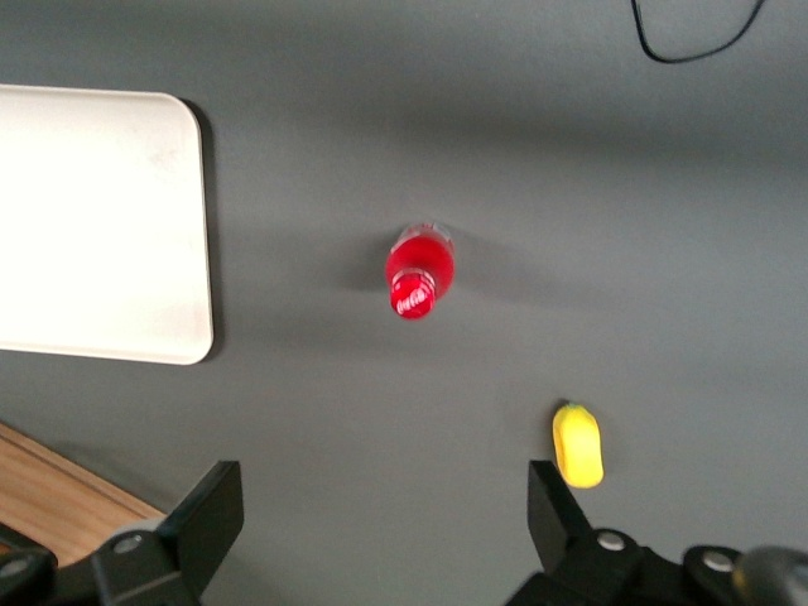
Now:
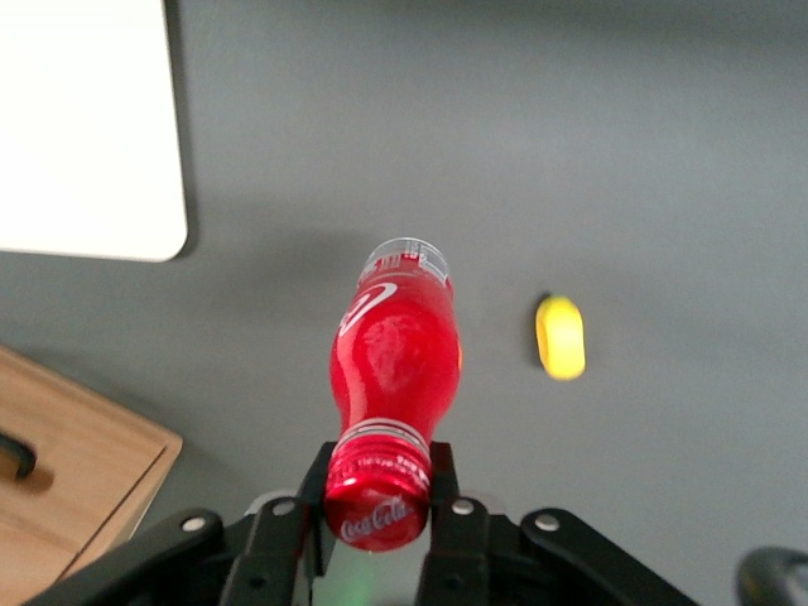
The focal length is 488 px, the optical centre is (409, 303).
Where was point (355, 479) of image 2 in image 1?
moved
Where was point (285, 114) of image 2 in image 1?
[308, 231]
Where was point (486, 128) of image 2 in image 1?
[500, 244]
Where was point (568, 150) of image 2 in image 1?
[581, 265]
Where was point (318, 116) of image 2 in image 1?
[339, 234]
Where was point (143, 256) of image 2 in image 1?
[171, 359]
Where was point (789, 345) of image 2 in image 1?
out of view
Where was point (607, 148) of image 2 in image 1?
[620, 262]
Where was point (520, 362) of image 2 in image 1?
hidden
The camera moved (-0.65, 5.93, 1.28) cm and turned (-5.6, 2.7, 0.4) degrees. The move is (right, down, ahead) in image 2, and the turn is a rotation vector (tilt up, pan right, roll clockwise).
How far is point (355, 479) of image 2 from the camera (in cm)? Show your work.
Match in image 1: it moved, so can't triangulate
Depth by eye ≈ 11.4 cm
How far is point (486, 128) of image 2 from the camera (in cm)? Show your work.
Match in image 1: (500, 244)
Lens distortion: small
Corrected for the turn = (500, 244) rotated by (5.6, -2.7, -0.4) degrees = (477, 195)
Parallax in y = 195 − 128 = 67 px
Pixels from centre = 195 − 303 = -108 px
Depth = (focal length × move down − pixels from centre × move ahead) / parallax = (488 × 5.93 − (-108) × 1.28) / 67 = (2893.84 − (-138.24)) / 67 = 3032.08 / 67 = 45.3 cm
